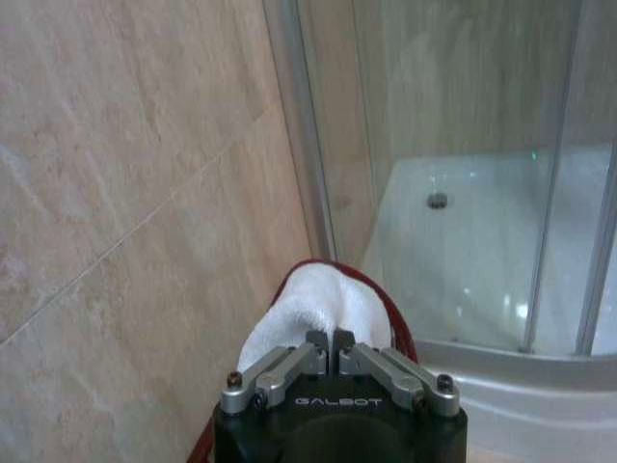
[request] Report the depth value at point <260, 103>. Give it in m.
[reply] 0.449
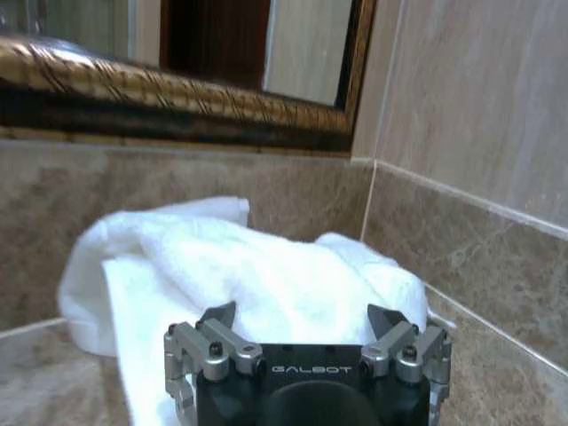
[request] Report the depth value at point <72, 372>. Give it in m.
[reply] 0.221
